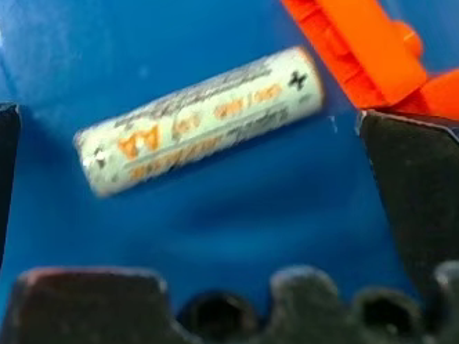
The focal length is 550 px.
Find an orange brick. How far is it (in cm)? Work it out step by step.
Location: (347, 33)
Edge pixels: (319, 57), (384, 11)
Apparent size = sqrt((384 - 319)^2 + (57 - 11)^2) = 80 px
True size: about 1.4 cm
Distance = focal length * true size / apparent size = 550 * 1.4 / 80 = 9.6 cm
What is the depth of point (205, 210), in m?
0.107
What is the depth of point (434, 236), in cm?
8.0
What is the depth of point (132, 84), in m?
0.110
